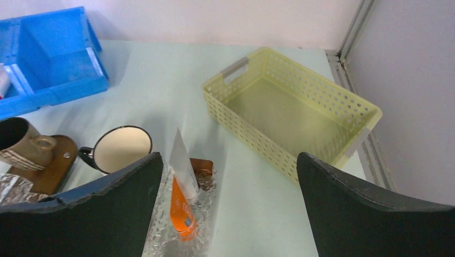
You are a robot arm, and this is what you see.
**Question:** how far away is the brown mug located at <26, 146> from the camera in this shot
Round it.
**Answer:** about 0.35 metres

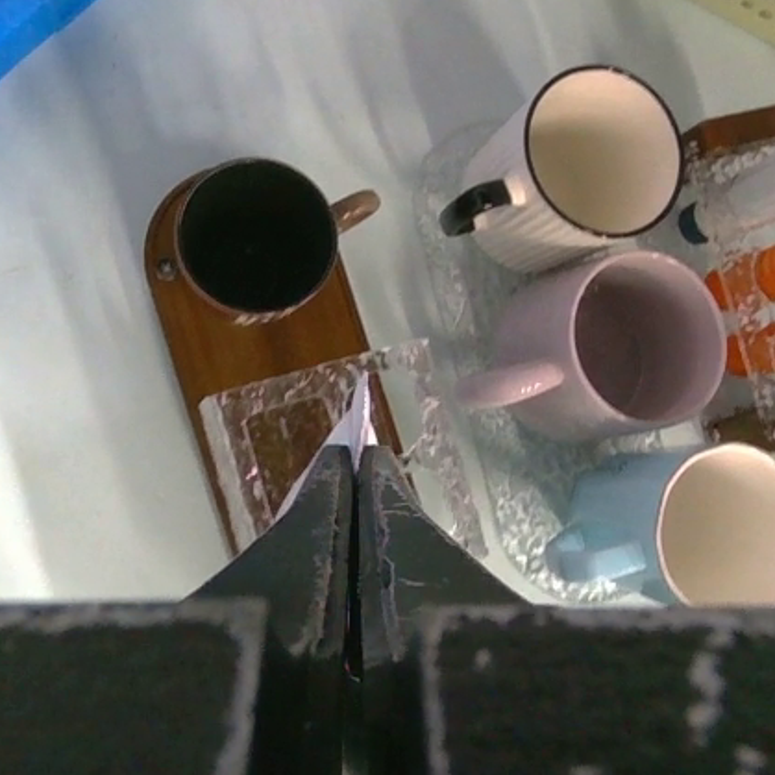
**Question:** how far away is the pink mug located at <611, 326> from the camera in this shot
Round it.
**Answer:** about 0.47 metres

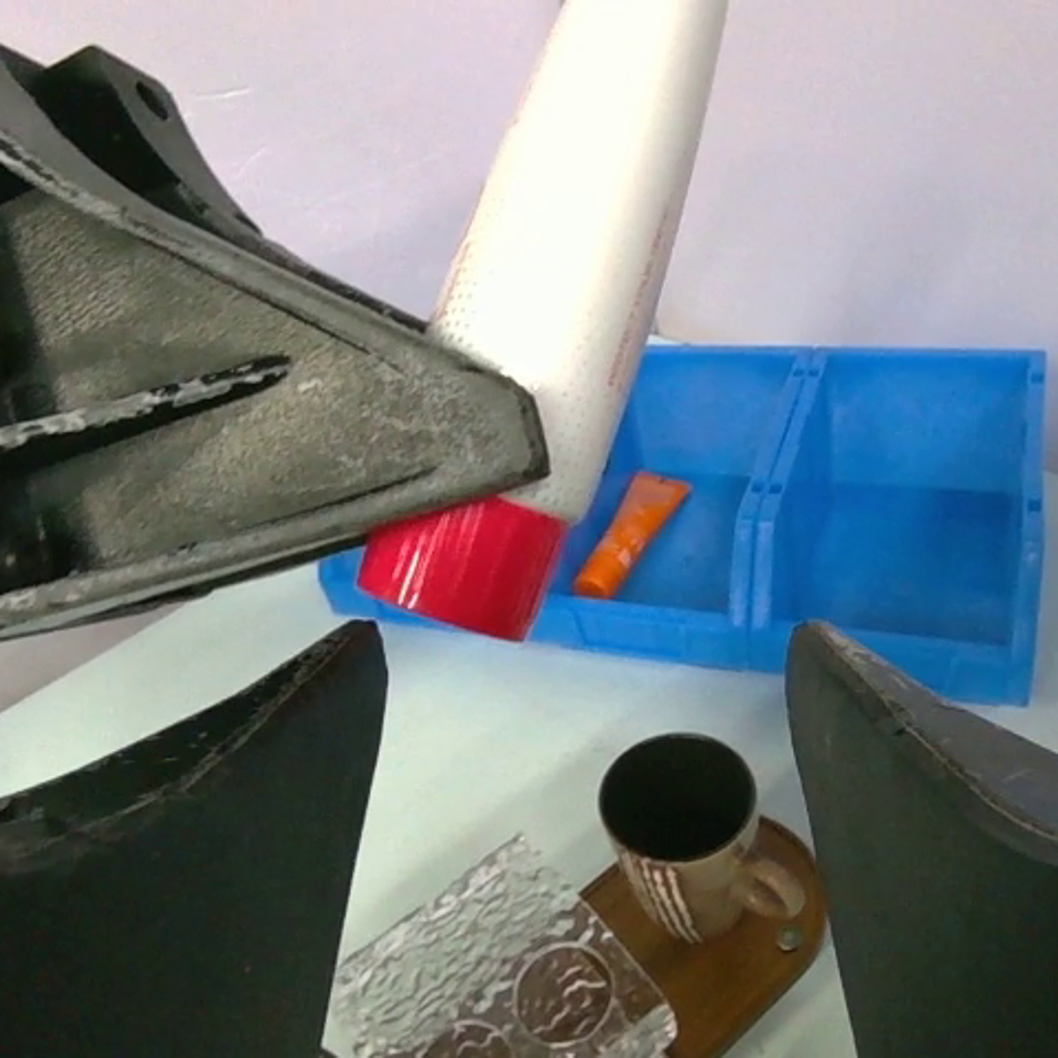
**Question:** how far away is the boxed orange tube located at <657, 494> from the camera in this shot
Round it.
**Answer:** about 0.73 metres

